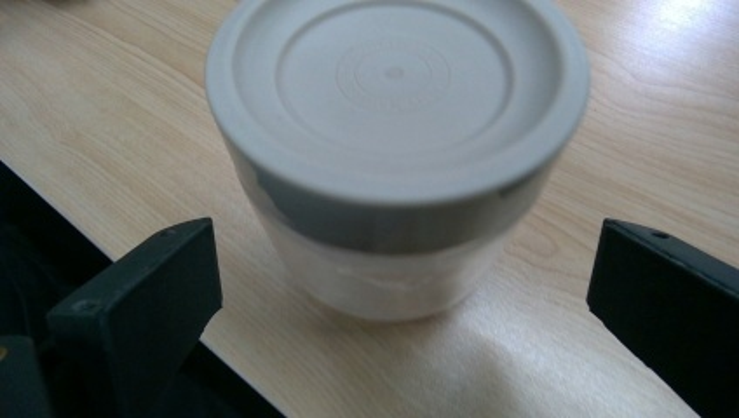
**Question:** Along the viewing direction, how far away is the point at (454,194), in m? Just the number.
**Answer:** 0.061

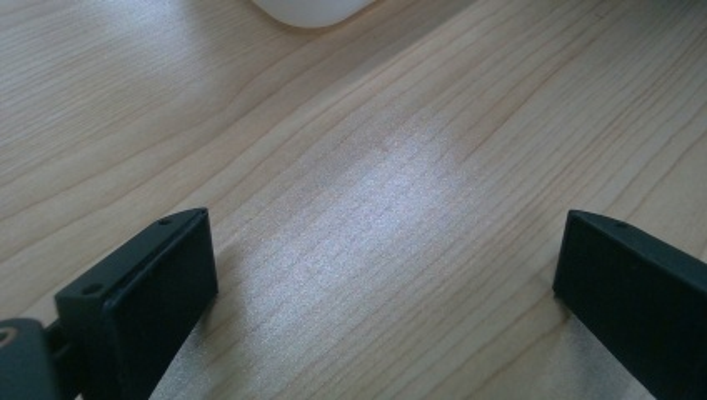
**Question:** Along the viewing direction, how far away is the point at (481,60), in m? Just the number.
**Answer:** 0.135

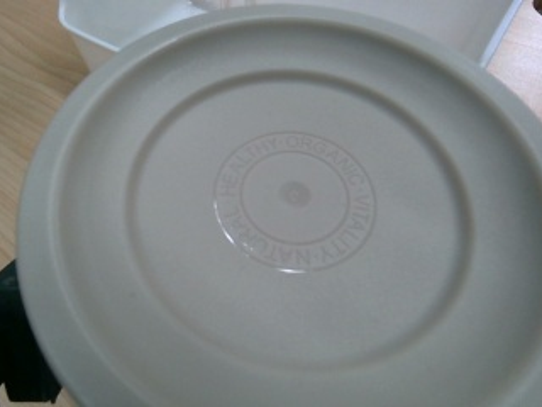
**Question:** Along the viewing direction, how far away is the point at (126,27), in m? Just the number.
**Answer:** 0.261

